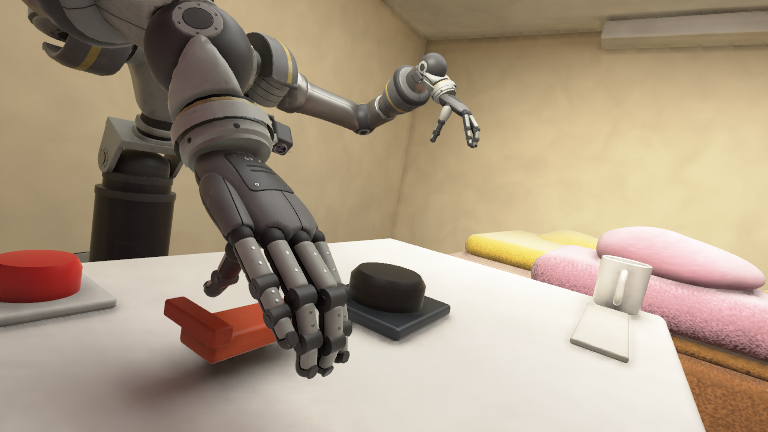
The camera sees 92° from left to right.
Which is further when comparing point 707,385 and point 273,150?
point 707,385

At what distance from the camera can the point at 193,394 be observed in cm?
23.5

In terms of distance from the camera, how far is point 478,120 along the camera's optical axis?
433.8cm

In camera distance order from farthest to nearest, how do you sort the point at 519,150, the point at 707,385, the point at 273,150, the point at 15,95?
the point at 519,150, the point at 15,95, the point at 707,385, the point at 273,150

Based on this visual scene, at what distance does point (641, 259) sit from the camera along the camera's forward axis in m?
1.43

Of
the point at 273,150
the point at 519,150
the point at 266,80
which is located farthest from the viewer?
the point at 519,150

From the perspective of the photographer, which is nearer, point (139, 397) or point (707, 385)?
point (139, 397)

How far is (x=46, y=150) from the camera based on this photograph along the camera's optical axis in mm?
1943

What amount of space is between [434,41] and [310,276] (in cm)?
501.5

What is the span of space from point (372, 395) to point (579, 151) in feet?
13.42

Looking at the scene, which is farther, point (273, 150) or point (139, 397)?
point (273, 150)

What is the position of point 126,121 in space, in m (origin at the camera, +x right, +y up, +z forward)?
(-0.581, 0.213, 0.839)

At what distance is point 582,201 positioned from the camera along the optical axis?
3.74 m

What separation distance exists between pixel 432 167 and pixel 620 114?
2020 millimetres

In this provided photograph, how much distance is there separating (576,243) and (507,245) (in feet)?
2.51

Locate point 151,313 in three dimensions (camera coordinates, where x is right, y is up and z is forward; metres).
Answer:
(-0.207, -0.087, 0.331)

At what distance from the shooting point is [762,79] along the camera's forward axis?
3.03 m

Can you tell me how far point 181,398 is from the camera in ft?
0.75

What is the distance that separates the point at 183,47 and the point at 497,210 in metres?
4.21

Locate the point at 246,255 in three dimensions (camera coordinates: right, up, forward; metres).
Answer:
(-0.072, -0.021, 0.196)

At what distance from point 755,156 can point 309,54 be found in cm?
381.1

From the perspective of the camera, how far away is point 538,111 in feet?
13.05

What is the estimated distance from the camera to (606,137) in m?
3.63
